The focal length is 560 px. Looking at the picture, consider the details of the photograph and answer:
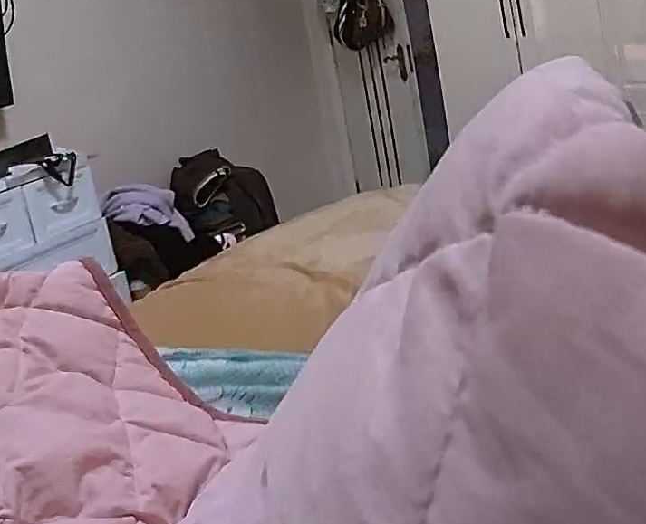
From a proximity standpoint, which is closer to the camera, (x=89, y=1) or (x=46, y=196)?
(x=46, y=196)

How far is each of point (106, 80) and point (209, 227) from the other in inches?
31.76

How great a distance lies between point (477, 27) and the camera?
238.4cm

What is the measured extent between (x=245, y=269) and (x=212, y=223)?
1.19m

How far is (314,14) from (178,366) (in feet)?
10.40

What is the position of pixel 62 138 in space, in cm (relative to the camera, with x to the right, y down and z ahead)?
(-102.5, -52.4, 200.4)

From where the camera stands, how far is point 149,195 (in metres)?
1.98

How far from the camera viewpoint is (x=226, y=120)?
2.81 meters

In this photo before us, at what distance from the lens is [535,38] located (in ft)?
7.40

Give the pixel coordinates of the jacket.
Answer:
(33, 430)

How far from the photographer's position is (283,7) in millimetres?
3170

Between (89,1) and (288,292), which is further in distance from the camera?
(89,1)

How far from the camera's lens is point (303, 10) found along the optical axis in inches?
131.62

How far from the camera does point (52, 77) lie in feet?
6.38

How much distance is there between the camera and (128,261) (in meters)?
1.81

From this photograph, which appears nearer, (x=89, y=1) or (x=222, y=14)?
(x=89, y=1)

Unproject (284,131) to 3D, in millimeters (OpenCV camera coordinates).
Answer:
(-228, -769, 3206)

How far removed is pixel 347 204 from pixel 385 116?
1.67 m
